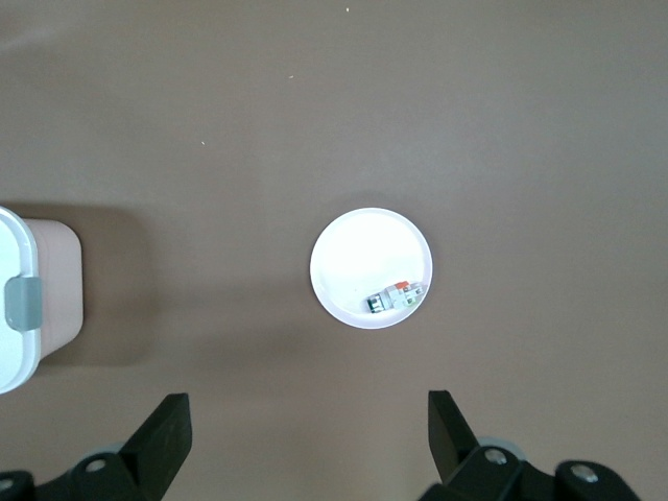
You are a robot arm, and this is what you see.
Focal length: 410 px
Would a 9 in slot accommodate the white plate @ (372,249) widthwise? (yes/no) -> yes
